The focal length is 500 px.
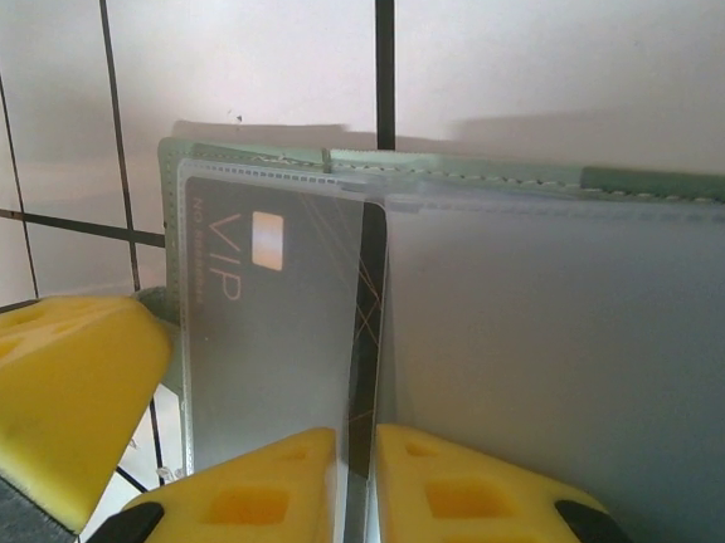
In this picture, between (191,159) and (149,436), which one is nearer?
(191,159)

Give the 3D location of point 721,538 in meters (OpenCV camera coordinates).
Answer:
(0.045, 0.034, 0.064)

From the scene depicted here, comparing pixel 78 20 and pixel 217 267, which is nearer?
pixel 217 267

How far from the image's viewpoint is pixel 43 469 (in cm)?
8.4

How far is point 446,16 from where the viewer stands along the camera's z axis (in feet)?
0.251

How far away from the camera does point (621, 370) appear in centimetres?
6.7

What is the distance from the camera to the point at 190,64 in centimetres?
11.9

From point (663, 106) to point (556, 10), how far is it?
0.019 m

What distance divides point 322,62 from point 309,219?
3.0 cm

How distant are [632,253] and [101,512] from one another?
0.250 meters

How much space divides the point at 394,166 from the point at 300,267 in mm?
29

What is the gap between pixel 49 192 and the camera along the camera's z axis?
0.625 ft

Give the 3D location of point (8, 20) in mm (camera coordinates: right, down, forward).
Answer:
(-136, -96, 184)

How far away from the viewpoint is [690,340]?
0.061 m

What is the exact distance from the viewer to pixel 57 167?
0.596ft

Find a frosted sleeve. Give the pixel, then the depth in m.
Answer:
(562, 362), 0.072 m

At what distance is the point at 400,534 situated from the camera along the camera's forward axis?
5.8cm
